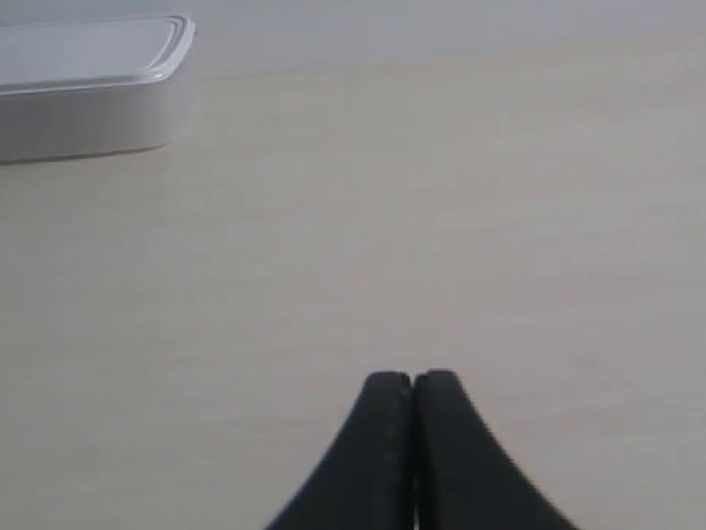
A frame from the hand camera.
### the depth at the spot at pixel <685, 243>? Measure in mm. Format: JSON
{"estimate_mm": 438}

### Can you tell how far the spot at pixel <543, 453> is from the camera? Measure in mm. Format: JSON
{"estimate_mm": 335}

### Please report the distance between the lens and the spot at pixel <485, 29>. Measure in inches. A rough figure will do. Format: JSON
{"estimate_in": 27}

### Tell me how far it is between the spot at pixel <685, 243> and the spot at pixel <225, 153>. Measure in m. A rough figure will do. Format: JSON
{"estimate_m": 0.33}

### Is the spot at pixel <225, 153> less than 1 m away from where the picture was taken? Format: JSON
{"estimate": true}

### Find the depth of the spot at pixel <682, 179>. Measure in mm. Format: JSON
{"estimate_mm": 492}

